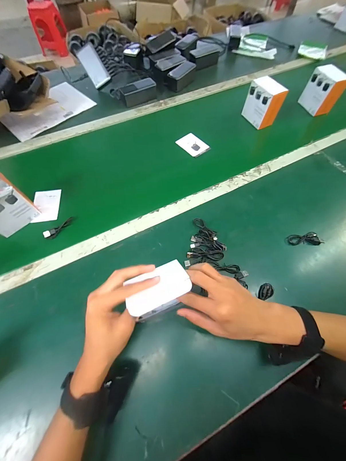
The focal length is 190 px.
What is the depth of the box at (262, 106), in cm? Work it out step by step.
Opposite edges: (273, 79), (250, 124)
Real span ≈ 16.8 cm
Span in pixels = √((273 - 250)² + (124 - 79)²) = 51 px
Distance from the camera = focal length · real span / span in pixels = 190 · 16.8 / 51 = 62.6 cm
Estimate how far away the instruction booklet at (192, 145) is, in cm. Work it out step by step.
Opposite edges: (175, 142), (210, 148)
Real span ≈ 11.7 cm
Span in pixels = √((210 - 175)² + (148 - 142)²) = 36 px
Distance from the camera = focal length · real span / span in pixels = 190 · 11.7 / 36 = 61.8 cm
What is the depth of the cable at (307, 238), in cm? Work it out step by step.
Opposite edges: (287, 241), (323, 241)
Real span ≈ 9.0 cm
Span in pixels = 323 - 287 = 36 px
Distance from the camera = focal length · real span / span in pixels = 190 · 9.0 / 36 = 47.5 cm
